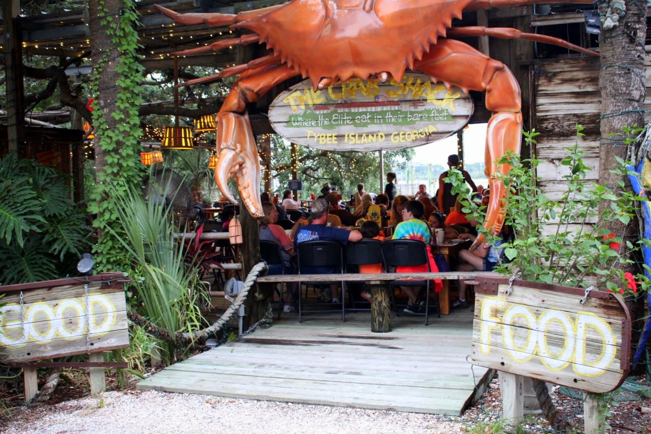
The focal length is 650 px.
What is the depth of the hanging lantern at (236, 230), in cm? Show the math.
Opposite edges: (234, 217), (236, 244)
Physical span ≈ 26.2 cm
Apparent span = √((236 − 234)² + (244 − 217)²) = 27 px
Distance from the camera = focal length × physical span ÷ apparent span = 650 × 26.2 ÷ 27 = 630.7 cm
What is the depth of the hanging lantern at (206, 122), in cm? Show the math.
Opposite edges: (194, 123), (216, 123)
Physical span ≈ 34.8 cm
Apparent span = 216 − 194 = 22 px
Distance from the camera = focal length × physical span ÷ apparent span = 650 × 34.8 ÷ 22 = 1028.2 cm
